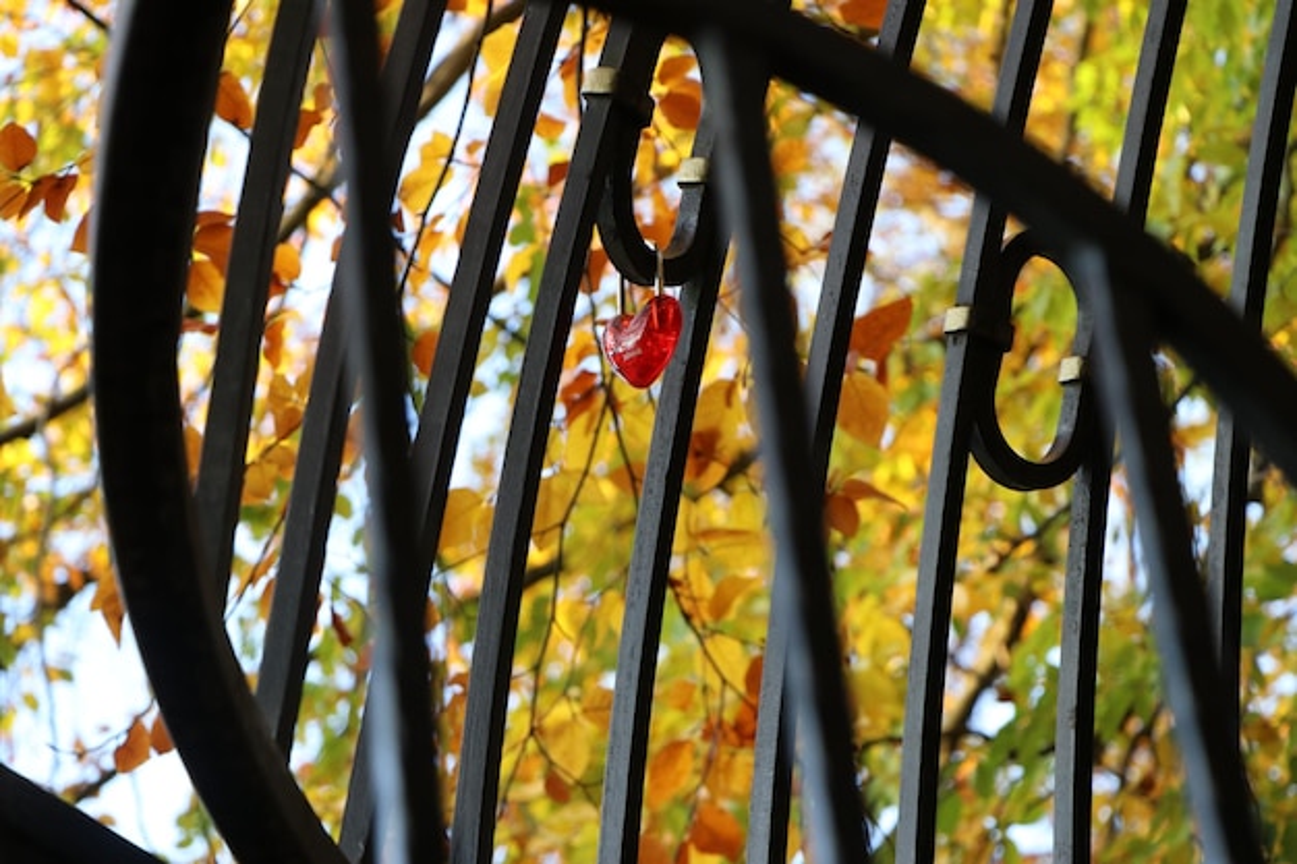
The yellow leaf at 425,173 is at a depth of 2.17 metres.
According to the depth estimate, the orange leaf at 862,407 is 1.92 metres from the camera.
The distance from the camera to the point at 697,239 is 1.24 metres.
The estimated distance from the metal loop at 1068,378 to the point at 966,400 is 0.07 metres.
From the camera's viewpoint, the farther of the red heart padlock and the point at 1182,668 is the red heart padlock.
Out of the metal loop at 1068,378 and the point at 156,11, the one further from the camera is the metal loop at 1068,378.
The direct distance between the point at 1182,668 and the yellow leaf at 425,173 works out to 1.40 metres.
